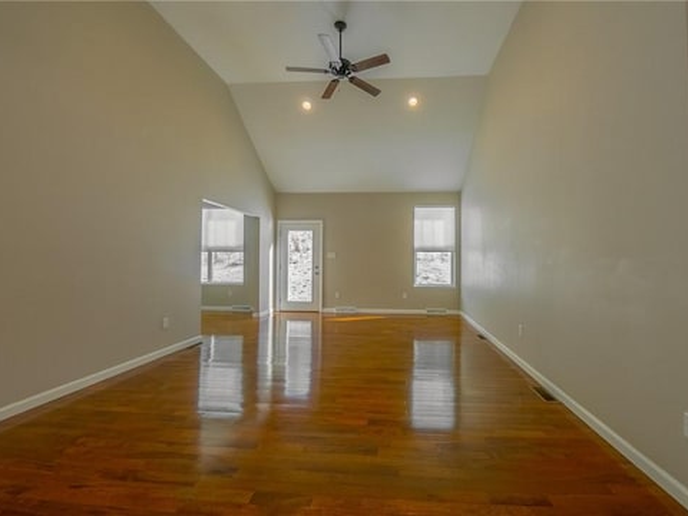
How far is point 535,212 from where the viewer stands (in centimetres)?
302

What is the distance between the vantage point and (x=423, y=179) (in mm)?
7160

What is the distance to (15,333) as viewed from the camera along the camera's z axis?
8.71 feet

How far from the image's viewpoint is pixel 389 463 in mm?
1870

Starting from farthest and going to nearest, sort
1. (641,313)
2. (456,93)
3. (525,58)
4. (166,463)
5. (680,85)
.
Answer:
1. (456,93)
2. (525,58)
3. (166,463)
4. (641,313)
5. (680,85)

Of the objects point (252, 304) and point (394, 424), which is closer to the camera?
point (394, 424)

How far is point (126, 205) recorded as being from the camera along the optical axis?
12.0 feet

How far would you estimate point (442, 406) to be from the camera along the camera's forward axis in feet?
8.42

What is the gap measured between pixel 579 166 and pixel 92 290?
151 inches

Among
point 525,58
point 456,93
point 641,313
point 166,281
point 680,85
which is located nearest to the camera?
point 680,85

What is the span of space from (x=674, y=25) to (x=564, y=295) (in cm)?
166

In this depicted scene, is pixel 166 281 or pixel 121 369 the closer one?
pixel 121 369

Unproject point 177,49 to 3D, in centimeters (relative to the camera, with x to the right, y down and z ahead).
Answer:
(-185, -236, 437)

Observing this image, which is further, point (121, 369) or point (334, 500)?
point (121, 369)

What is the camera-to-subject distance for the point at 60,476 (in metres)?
1.93

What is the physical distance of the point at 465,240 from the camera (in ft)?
22.4

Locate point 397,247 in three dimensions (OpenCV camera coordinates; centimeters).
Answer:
(118, -22, 761)

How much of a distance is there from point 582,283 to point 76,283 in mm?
3733

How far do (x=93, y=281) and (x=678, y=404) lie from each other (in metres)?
3.96

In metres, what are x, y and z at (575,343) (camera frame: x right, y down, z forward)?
(1.58, 0.58, 2.33)

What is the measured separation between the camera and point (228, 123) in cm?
571

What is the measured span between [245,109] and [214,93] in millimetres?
767

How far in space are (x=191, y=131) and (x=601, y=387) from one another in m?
4.89
